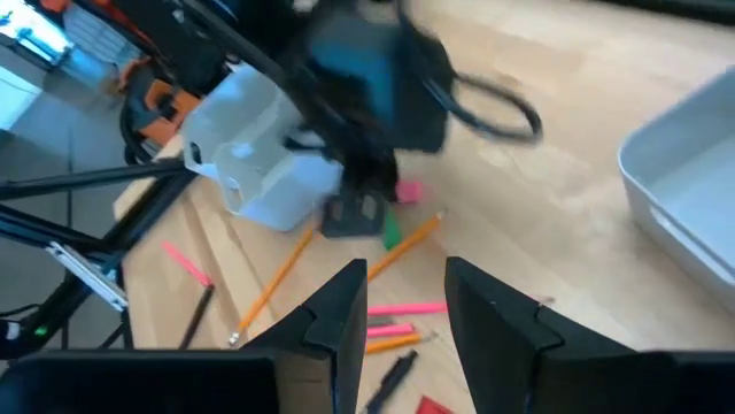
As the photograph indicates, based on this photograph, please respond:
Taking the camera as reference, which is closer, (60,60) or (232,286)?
(232,286)

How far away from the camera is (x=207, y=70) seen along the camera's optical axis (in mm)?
586

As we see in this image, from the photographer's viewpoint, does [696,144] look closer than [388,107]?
No

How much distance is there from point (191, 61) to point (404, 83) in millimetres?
500

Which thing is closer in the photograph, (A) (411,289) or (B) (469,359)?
(B) (469,359)

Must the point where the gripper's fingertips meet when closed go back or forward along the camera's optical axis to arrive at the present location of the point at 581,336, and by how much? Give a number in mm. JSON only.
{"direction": "back", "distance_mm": 48}

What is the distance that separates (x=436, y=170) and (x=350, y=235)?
15.4cm

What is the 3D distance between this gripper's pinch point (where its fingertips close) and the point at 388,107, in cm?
11.1

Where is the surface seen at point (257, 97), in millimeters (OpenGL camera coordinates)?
(-183, 185, -611)

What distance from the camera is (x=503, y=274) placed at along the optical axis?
319mm

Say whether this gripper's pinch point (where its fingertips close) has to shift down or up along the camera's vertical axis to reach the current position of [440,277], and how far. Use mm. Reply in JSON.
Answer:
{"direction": "down", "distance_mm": 45}

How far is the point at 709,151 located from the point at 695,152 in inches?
0.48

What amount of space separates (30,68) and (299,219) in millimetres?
5906

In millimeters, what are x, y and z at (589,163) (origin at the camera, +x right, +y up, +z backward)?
(192, 40, -321)

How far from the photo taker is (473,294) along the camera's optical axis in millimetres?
82

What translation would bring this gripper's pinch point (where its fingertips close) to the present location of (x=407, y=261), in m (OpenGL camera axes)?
(0.028, -0.034, -0.263)

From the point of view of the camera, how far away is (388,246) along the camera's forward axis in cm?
39.1

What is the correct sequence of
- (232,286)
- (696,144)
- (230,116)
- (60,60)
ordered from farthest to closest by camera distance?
(60,60)
(230,116)
(232,286)
(696,144)

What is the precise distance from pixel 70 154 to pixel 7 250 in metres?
1.026

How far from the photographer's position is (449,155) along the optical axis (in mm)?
401

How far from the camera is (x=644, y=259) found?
271 mm

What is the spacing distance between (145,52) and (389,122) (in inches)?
99.67

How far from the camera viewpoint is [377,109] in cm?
19.4

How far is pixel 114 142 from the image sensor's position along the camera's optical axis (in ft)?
10.545

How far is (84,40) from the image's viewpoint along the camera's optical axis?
214.2cm

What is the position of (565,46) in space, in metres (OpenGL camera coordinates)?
(0.205, 0.170, -0.384)

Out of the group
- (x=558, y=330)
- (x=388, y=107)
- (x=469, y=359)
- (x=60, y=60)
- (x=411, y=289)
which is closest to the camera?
(x=558, y=330)
